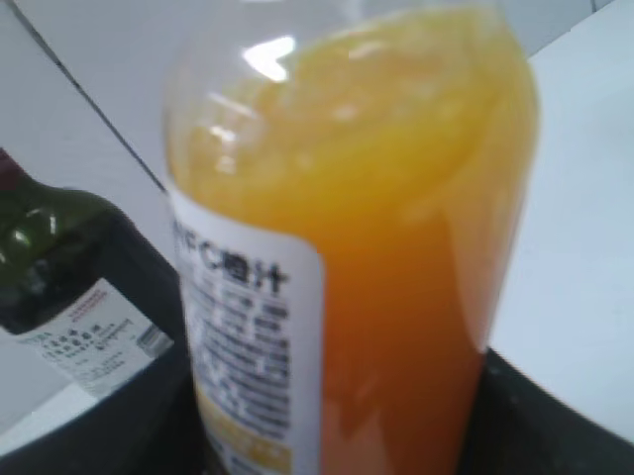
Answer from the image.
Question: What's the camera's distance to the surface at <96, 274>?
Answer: 17.9 cm.

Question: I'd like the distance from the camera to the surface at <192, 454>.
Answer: 9.3 cm.

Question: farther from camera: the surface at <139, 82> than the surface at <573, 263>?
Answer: Yes.

